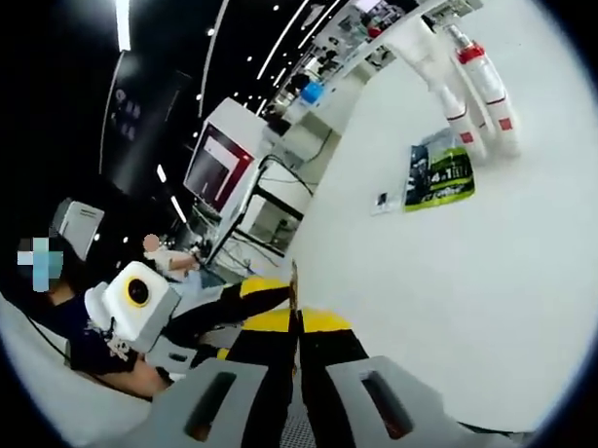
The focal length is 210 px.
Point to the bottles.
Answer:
[487, 81]

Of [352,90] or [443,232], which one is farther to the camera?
[352,90]

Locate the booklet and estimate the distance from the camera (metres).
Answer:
[438, 174], 0.242 metres

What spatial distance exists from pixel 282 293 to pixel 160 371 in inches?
5.20

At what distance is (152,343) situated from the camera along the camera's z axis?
0.124 meters

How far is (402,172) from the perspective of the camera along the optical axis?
0.323 meters

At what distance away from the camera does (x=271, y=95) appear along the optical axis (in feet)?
14.689

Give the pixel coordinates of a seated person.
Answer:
(91, 330)

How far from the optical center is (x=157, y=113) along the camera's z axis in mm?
485

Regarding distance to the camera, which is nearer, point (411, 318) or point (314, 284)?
point (411, 318)

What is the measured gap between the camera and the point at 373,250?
292mm

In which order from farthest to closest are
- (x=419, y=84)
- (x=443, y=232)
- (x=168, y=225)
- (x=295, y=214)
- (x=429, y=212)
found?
(x=168, y=225)
(x=295, y=214)
(x=419, y=84)
(x=429, y=212)
(x=443, y=232)

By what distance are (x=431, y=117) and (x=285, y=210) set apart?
700 millimetres

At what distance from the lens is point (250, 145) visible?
13.691 ft

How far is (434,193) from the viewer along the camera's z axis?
236mm

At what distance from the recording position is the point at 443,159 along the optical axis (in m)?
0.241

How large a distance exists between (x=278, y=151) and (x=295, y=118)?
44.18 inches

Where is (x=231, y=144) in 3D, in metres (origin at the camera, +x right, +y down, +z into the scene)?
(-0.227, -0.266, 0.629)

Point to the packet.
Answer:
(295, 281)

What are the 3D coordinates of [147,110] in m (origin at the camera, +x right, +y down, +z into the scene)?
(-0.508, -0.378, 0.471)

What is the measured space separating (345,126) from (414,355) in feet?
10.291
